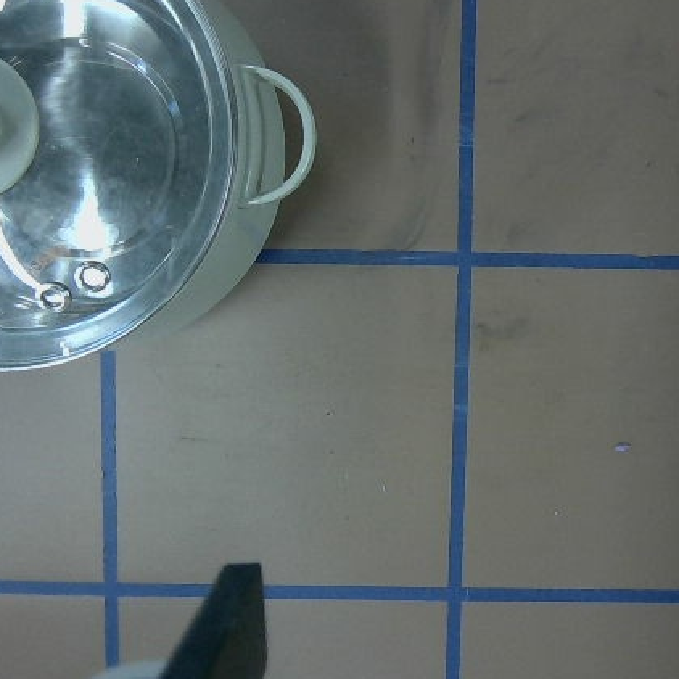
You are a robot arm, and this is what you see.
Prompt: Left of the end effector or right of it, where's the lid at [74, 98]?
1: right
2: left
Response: 2: left

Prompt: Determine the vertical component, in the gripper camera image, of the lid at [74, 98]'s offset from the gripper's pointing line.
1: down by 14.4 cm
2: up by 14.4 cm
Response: 2: up by 14.4 cm

